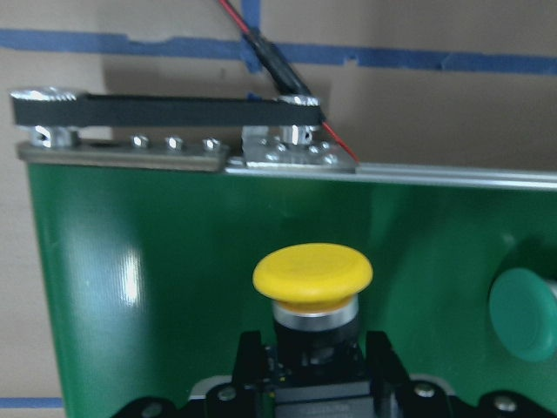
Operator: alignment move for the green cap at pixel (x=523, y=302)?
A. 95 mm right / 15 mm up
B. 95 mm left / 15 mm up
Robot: A
